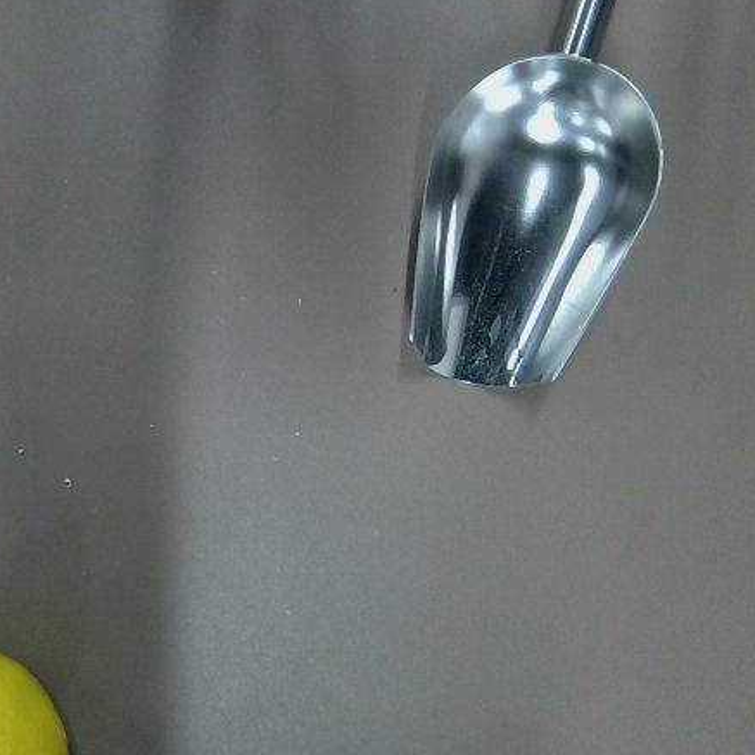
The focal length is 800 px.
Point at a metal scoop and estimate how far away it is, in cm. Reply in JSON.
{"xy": [543, 183], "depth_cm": 34.9}
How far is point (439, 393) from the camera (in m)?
0.382
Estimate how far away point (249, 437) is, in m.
0.384
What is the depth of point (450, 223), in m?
0.355
